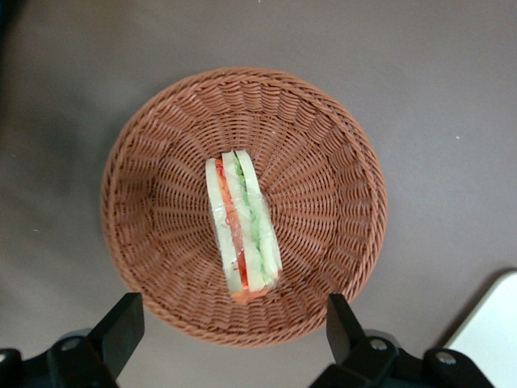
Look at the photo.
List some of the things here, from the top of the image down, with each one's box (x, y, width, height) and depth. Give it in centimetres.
brown wicker basket: [102, 68, 284, 279]; 34.8 cm
wrapped sandwich: [206, 150, 76, 154]; 27.2 cm
white rectangular object: [445, 272, 72, 116]; 38.7 cm

